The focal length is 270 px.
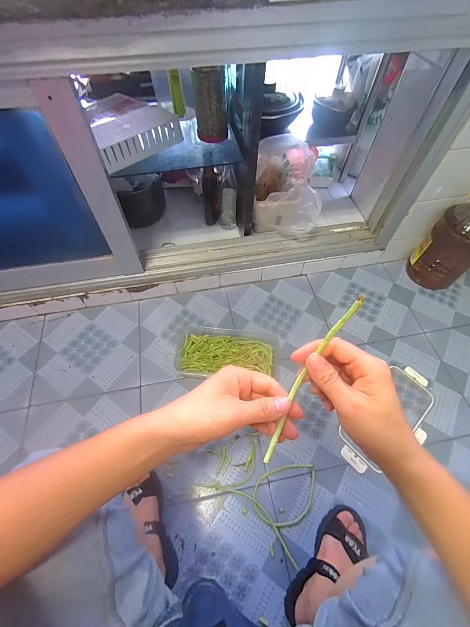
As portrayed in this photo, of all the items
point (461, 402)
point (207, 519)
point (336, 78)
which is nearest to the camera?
point (207, 519)

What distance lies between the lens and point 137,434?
0.234 m

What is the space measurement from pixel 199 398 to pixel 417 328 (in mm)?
880

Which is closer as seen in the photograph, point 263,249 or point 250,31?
point 250,31

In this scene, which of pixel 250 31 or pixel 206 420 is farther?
pixel 250 31

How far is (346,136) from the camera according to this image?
105.9 cm

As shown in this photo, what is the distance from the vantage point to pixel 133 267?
82.3 cm

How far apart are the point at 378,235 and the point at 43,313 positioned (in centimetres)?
112.8

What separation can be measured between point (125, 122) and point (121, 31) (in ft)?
1.020

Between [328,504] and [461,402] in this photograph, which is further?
[461,402]

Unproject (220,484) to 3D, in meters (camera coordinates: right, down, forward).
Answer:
(-0.035, 0.413, 0.663)

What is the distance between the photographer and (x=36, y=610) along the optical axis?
25.4 centimetres

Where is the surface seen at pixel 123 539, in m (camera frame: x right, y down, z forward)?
(-0.129, 0.260, 0.316)

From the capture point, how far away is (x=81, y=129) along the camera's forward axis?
20.20 inches

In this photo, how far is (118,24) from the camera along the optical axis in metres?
0.414

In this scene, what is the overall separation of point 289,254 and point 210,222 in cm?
32.9

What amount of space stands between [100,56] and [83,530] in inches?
26.37

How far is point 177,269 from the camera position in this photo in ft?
2.855

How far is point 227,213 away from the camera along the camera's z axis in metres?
0.980

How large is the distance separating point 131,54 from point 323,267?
768 millimetres

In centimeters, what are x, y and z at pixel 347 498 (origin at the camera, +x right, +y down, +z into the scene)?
(27.1, 44.5, 65.9)

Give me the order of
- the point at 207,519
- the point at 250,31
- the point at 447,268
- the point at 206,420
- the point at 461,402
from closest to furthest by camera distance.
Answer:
the point at 206,420, the point at 250,31, the point at 207,519, the point at 461,402, the point at 447,268

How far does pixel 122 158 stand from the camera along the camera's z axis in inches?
27.09
